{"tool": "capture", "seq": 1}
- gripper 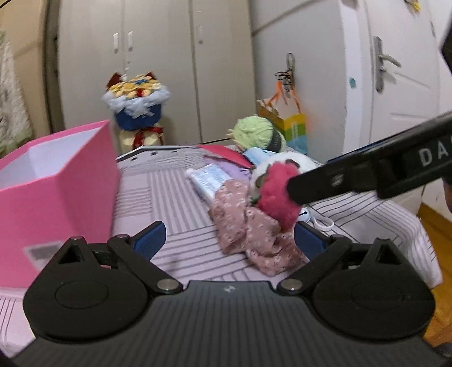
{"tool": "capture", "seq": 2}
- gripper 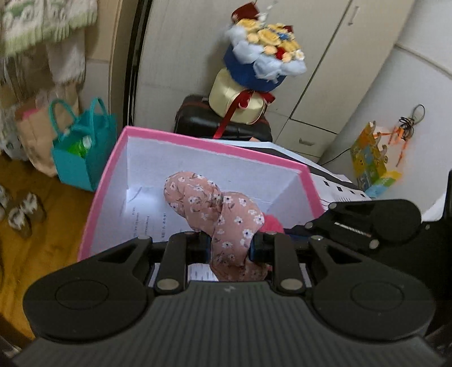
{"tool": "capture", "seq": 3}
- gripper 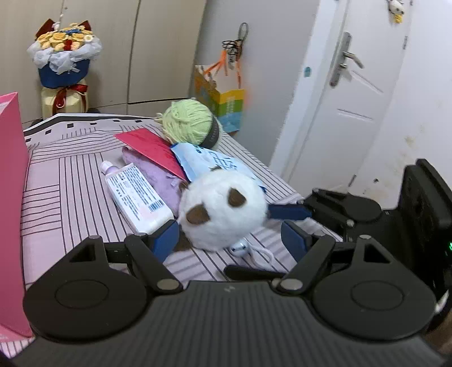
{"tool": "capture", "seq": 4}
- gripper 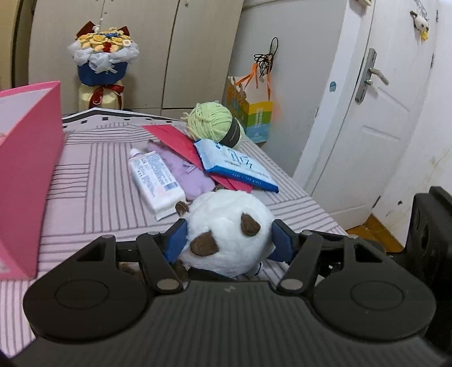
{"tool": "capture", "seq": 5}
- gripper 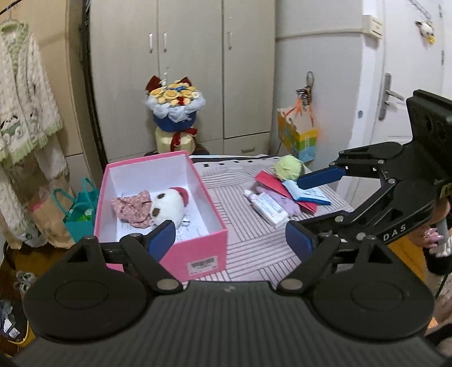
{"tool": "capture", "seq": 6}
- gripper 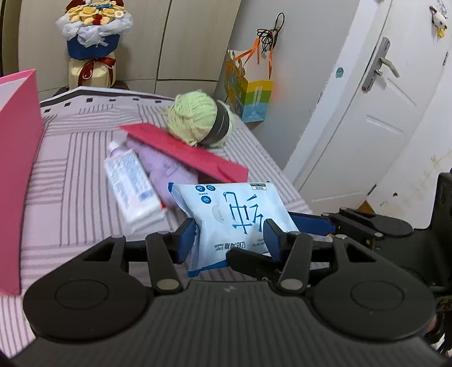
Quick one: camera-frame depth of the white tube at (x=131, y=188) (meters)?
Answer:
0.208 m.
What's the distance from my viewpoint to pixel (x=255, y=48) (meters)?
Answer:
0.652 m.
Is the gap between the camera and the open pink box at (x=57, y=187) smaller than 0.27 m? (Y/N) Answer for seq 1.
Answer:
Y.
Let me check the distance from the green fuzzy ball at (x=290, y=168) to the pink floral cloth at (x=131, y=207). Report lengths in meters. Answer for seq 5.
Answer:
0.400 m.
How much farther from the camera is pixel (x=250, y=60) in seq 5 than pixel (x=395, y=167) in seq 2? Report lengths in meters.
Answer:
0.494 m.
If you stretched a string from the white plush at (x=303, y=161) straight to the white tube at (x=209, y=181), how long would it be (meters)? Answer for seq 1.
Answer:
0.127 m.
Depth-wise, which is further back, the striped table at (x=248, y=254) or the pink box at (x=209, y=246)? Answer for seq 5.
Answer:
The striped table.
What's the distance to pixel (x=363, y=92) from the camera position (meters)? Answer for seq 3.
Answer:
0.810 m.
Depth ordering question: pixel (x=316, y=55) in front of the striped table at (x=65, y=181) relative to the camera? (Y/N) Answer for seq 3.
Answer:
N.
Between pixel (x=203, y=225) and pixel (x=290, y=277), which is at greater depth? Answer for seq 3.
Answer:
Pixel (x=203, y=225).
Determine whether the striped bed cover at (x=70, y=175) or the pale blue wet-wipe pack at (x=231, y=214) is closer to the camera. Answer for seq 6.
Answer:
The pale blue wet-wipe pack.
